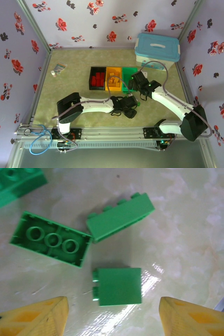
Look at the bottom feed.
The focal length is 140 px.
To fit around the small square green lego seen at (119, 286), the fingers should spread 3.2 centimeters.
The longest measurement of the small square green lego seen at (119, 286) is around 4.6 centimeters.
